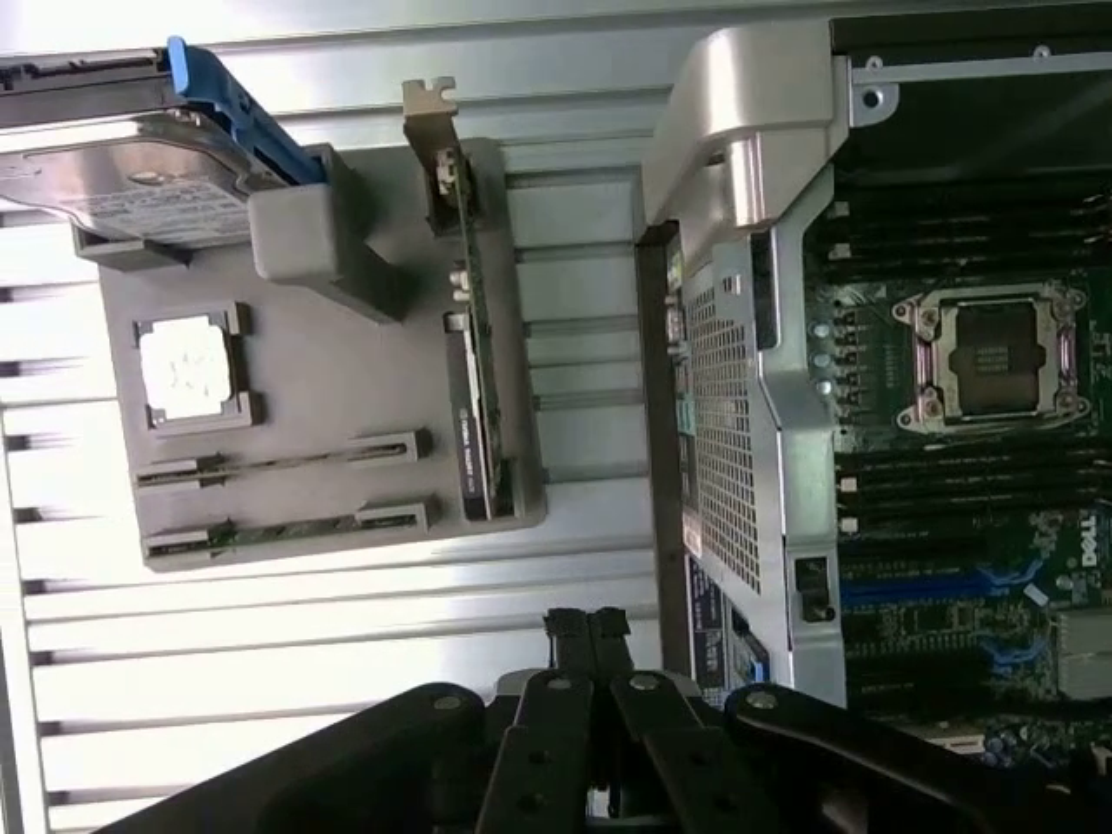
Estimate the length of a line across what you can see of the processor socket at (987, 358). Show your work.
True size ≈ 8.5 cm
Edge pixels: (914, 363), (1074, 353)
Size in pixels = √((1074 - 914)² + (363 - 353)²) = 160 px
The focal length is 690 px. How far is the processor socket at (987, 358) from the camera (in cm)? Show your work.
Depth = focal length · true size / size in pixels = 690 · 8.5 / 160 = 36.7 cm
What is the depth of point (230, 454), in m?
0.358
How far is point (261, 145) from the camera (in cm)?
25.1
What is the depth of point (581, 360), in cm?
36.9
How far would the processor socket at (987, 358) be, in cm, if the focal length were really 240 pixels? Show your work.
Depth = focal length · true size / size in pixels = 240 · 8.5 / 160 = 12.8 cm
